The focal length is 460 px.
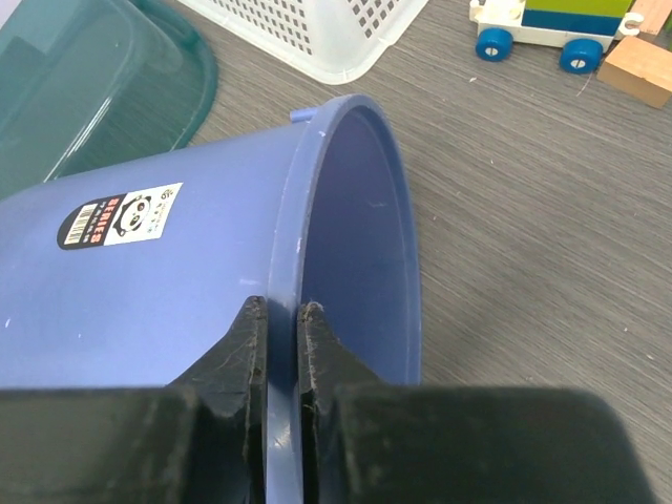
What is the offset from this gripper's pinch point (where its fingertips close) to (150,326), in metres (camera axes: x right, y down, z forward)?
(-0.052, 0.007, 0.013)

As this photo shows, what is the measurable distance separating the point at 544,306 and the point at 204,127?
1.142ft

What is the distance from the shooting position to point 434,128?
1.286 feet

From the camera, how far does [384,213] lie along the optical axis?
26.7 cm

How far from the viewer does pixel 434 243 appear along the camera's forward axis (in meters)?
0.373

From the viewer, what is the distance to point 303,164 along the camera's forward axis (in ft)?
0.522

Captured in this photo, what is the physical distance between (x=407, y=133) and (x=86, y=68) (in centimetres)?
29.9

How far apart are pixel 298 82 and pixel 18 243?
0.297 m

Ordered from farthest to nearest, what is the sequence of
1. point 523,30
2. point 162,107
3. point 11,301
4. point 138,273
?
point 162,107, point 523,30, point 11,301, point 138,273

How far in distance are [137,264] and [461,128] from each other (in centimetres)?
29.9

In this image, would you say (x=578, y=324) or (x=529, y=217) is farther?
(x=529, y=217)

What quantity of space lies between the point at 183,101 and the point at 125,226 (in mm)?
308

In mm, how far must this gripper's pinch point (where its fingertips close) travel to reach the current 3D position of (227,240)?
34

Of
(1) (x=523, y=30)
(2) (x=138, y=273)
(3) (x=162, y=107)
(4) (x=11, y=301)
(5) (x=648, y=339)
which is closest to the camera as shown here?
(2) (x=138, y=273)

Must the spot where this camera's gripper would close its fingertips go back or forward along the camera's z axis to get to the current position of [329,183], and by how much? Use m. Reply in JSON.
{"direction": "forward", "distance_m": 0.101}

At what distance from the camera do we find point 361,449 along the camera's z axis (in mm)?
33

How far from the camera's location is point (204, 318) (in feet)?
0.498

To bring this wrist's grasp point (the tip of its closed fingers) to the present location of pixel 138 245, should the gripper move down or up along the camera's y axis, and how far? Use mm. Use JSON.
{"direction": "up", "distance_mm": 23}

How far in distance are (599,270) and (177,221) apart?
30.0 centimetres

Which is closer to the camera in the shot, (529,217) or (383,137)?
(383,137)

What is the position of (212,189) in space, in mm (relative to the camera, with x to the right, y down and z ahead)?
(-49, -25, 177)

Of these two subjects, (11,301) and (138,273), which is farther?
(11,301)

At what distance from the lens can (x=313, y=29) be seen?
1.285 feet

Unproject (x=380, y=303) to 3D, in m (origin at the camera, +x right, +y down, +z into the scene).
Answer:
(0.026, 0.031, 0.276)

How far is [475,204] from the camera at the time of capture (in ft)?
1.217

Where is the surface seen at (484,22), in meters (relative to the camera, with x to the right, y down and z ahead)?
(0.117, -0.182, 0.372)

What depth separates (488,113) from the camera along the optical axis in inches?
15.08
